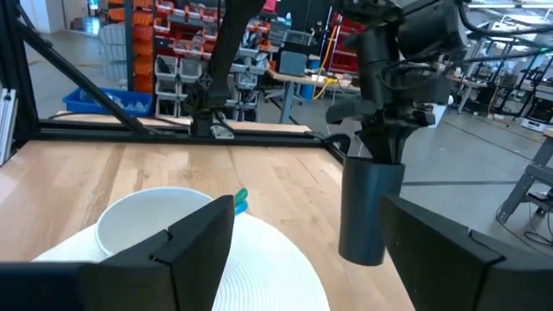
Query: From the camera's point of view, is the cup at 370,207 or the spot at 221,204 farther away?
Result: cup at 370,207
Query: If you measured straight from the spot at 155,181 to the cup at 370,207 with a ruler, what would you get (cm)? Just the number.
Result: 40.3
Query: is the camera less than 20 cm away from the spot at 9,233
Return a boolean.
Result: False
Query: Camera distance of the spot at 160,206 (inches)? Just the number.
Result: 15.7
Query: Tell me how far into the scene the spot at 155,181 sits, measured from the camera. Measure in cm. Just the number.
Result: 53.7
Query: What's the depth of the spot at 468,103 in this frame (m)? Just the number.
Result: 5.711
